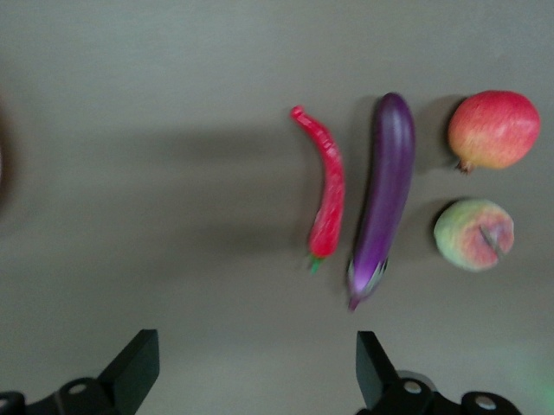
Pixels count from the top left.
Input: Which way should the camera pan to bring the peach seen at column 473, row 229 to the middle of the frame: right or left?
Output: right
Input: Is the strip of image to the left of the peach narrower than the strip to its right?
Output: no
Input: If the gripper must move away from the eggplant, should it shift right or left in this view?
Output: left
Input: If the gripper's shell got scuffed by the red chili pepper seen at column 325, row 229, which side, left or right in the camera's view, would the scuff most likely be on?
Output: right
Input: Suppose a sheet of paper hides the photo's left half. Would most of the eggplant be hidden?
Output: no
